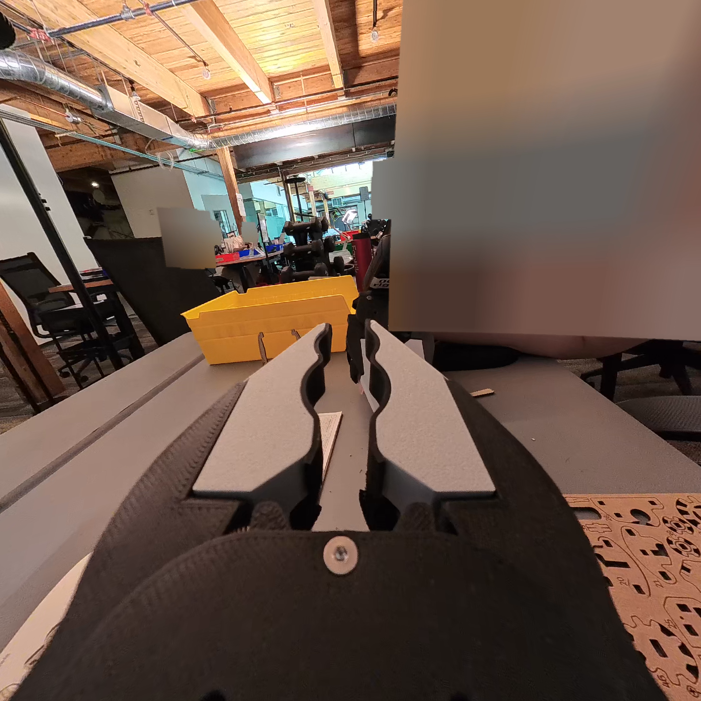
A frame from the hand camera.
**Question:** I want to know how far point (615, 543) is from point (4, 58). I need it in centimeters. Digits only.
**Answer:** 492.3

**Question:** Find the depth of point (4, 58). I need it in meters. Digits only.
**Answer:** 2.645

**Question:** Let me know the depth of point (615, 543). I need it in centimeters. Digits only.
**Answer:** 17.1

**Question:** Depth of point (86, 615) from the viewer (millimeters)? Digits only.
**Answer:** 47

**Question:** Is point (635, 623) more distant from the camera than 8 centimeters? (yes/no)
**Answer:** yes

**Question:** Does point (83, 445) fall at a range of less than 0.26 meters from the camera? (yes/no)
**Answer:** no

